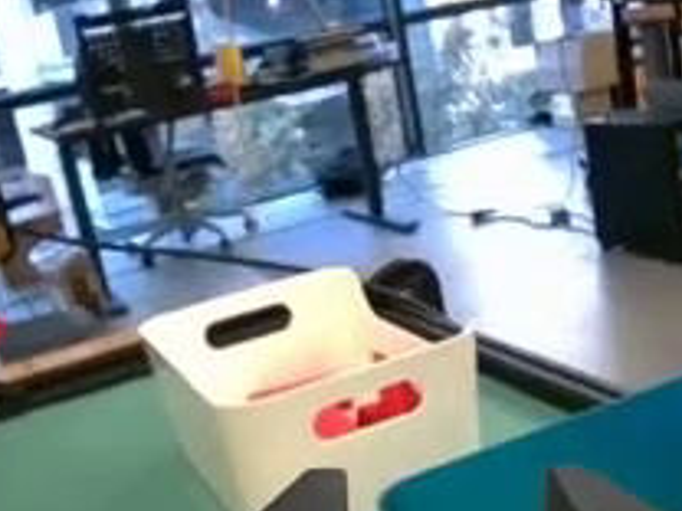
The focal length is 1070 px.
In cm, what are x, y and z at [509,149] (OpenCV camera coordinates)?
(74.7, -46.1, 471.6)

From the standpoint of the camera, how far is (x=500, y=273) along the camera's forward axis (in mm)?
3553

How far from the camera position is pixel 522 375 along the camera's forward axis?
0.615 meters

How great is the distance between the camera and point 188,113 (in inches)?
156.61

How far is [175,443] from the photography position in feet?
2.019

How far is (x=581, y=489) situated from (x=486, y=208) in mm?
4078

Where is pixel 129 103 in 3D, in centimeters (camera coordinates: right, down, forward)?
(-76.3, -54.6, 394.6)

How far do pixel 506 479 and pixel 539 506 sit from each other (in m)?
0.021

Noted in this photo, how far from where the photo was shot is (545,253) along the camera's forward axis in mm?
3682

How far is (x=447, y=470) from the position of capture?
41.7 cm

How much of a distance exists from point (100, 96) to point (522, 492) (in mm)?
3695

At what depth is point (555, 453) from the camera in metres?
0.436

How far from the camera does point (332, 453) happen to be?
508 millimetres

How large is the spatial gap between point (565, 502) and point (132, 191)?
4075mm

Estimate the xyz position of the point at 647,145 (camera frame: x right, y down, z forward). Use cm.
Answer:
(97.9, -34.5, 339.8)

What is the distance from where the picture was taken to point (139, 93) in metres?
3.961
